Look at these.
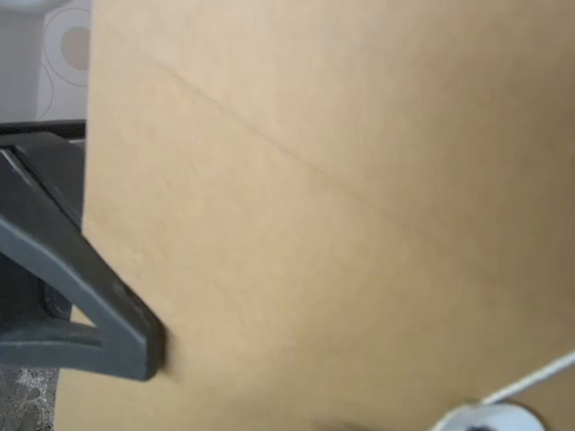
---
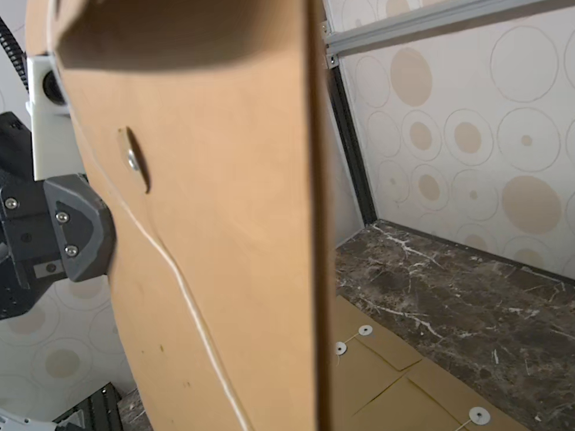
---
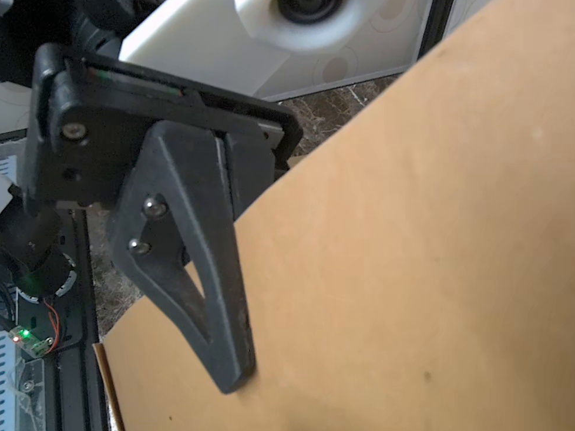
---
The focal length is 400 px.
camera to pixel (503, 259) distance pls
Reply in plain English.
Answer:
Roughly 66 millimetres from the viewpoint.
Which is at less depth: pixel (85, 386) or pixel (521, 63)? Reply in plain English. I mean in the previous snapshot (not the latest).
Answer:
That would be pixel (521, 63).
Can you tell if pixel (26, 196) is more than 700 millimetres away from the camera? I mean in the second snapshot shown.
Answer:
no
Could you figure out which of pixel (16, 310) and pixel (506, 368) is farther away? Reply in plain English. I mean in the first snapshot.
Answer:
pixel (16, 310)
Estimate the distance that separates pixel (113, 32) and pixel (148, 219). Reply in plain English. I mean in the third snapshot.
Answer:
The distance is about 82 millimetres.
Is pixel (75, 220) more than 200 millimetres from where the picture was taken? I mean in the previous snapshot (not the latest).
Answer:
yes
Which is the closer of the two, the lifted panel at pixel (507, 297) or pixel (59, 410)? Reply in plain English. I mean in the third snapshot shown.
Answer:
The lifted panel at pixel (507, 297) is the nearer one.
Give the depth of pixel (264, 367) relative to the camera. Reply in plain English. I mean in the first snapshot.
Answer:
That's 98 millimetres.
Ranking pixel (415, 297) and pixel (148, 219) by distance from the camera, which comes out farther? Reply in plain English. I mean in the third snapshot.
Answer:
I'd go with pixel (148, 219).
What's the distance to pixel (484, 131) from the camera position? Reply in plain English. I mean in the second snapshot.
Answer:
The camera is 693 millimetres from pixel (484, 131).
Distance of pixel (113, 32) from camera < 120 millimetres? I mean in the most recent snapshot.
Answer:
no
